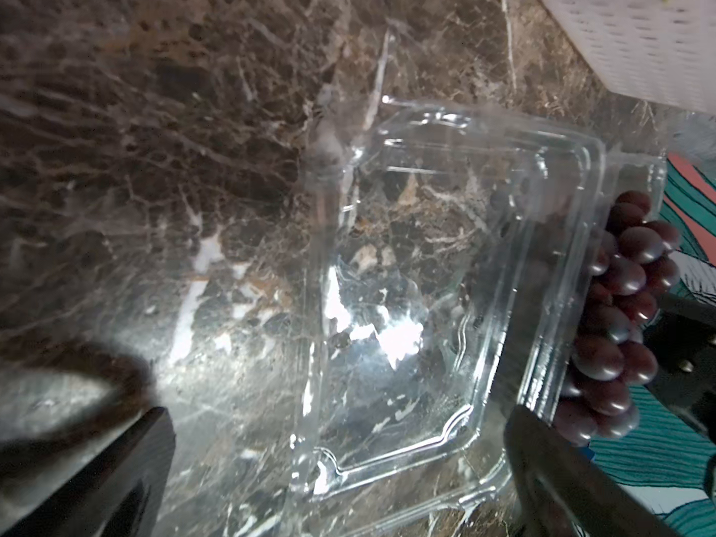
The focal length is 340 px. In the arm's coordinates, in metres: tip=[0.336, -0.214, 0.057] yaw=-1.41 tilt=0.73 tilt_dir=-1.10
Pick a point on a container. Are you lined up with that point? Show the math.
Container: pixel (460, 208)
Spot straight below the gripper: (267, 358)
Gap right in the image ≈ 0.116 m
Gap up in the image ≈ 0.036 m
Image right, in the arm's axes = (cos(yaw), sin(yaw)) = (cos(-1.41), sin(-1.41)) = (0.160, -0.987)
Image up, in the arm's axes = (-sin(yaw), cos(yaw)) = (0.987, 0.160)
Move = gap right × image right + gap up × image up = 0.116 × (0.160, -0.987) + 0.036 × (0.987, 0.160) = (0.054, -0.109) m
New position = tip + move = (0.336, -0.214) + (0.054, -0.109) = (0.390, -0.323) m
Distance to move = √(0.054² + (-0.109)²) = 0.122 m
Lined up (within 0.02 m)? 0.122 ≥ 0.02, so no
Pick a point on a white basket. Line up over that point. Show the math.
White basket: pixel (696, 21)
Spot straight below the gripper: (267, 358)
Gap right in the image ≈ 0.158 m
Gap up in the image ≈ 0.113 m
Image right, in the arm's axes = (cos(yaw), sin(yaw)) = (cos(-1.41), sin(-1.41)) = (0.160, -0.987)
Image up, in the arm's axes = (-sin(yaw), cos(yaw)) = (0.987, 0.160)
Move = gap right × image right + gap up × image up = 0.158 × (0.160, -0.987) + 0.113 × (0.987, 0.160) = (0.137, -0.138) m
New position = tip + move = (0.336, -0.214) + (0.137, -0.138) = (0.473, -0.352) m
Distance to move = √(0.137² + (-0.138)²) = 0.194 m
Lined up already (within 0.02 m)? 0.194 ≥ 0.02, so no
